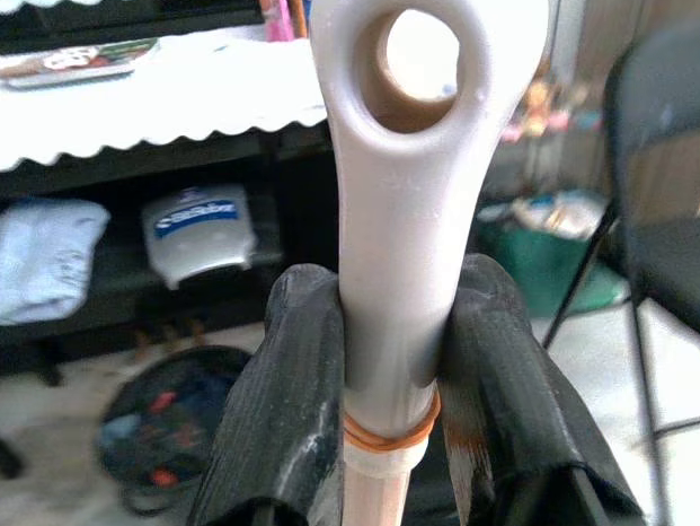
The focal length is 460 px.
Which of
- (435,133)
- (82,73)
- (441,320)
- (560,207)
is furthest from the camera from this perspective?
(560,207)

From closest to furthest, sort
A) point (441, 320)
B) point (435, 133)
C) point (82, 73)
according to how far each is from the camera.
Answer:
point (435, 133)
point (441, 320)
point (82, 73)

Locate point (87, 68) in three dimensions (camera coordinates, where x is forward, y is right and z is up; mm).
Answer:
(657, -378, 280)

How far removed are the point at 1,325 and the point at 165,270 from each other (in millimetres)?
266

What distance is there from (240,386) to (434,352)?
37 mm

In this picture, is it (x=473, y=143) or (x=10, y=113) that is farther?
(x=10, y=113)

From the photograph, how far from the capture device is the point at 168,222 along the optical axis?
809 millimetres

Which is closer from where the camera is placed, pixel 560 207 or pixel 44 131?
pixel 44 131

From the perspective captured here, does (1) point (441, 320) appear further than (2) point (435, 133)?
Yes

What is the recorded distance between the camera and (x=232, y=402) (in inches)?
2.53

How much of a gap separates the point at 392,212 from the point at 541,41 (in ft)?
0.10

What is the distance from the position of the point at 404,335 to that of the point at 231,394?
31 mm

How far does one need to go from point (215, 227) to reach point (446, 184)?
2.553ft

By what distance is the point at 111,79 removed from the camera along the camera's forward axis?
0.67m

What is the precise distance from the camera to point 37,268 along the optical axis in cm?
72.8

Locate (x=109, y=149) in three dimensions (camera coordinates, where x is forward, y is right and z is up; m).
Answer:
(0.708, -0.372, 0.176)

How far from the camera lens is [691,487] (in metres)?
0.84

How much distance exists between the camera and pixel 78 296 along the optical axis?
0.73 metres

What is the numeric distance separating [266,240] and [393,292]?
768 millimetres

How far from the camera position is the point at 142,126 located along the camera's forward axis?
696 millimetres

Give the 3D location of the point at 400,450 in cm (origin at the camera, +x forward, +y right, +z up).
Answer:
(10.3, 1.2, -4.2)

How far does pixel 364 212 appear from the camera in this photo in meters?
0.07

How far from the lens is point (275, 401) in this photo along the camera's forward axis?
0.06 metres
